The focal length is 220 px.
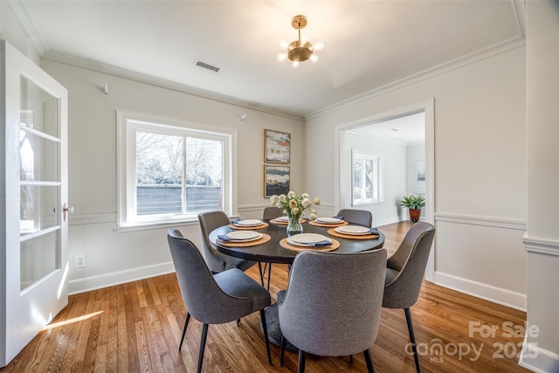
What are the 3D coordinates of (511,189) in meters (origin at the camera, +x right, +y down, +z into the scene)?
(2.18, 0.02, 2.11)

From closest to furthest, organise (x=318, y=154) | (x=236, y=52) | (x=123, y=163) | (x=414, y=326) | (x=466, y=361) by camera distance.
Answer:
(x=466, y=361)
(x=414, y=326)
(x=236, y=52)
(x=123, y=163)
(x=318, y=154)

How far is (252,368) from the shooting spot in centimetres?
141

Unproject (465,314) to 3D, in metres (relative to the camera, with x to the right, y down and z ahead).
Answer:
(1.65, 1.13, 1.98)

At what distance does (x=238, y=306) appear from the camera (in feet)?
4.19

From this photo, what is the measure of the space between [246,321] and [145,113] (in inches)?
102

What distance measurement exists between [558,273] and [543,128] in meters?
0.87

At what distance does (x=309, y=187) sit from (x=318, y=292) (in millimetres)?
3362

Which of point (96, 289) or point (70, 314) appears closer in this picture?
point (70, 314)

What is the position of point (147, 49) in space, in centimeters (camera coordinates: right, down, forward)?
(-128, -133, 217)

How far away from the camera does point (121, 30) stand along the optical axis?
190 centimetres

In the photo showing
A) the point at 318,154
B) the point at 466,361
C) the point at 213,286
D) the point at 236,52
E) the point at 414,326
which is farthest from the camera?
the point at 318,154

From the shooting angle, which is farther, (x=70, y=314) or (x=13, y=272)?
(x=70, y=314)

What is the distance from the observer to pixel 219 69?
2553 mm

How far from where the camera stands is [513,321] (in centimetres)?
186

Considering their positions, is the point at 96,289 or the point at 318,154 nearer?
the point at 96,289

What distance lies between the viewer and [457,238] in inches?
96.3

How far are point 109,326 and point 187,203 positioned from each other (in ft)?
5.33

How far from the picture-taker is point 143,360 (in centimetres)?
147

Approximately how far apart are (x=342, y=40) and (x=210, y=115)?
79.3 inches

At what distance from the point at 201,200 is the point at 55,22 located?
223 cm

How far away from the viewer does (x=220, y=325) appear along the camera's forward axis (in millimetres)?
1859

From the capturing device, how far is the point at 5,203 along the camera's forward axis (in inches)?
56.4
